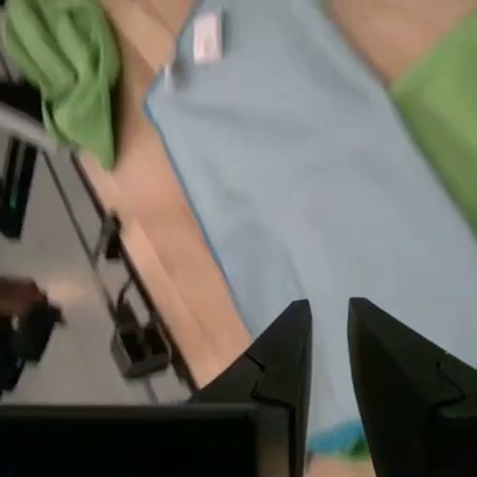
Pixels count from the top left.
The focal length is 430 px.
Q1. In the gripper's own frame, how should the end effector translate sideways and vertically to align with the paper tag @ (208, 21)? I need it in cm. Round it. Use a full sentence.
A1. To center the paper tag @ (208, 21) on the tool axis, the gripper moves 8 cm to the left and 10 cm up.

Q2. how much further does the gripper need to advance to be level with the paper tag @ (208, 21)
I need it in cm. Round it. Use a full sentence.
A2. The gripper's remaining advance to be level with the paper tag @ (208, 21) is 30 cm.

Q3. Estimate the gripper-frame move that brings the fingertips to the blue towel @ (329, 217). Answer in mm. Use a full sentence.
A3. Using the gripper's own axes, the move from the fingertips to the blue towel @ (329, 217) is 17 mm to the right, 28 mm down and 176 mm forward.

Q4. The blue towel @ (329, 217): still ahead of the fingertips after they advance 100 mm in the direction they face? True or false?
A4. true

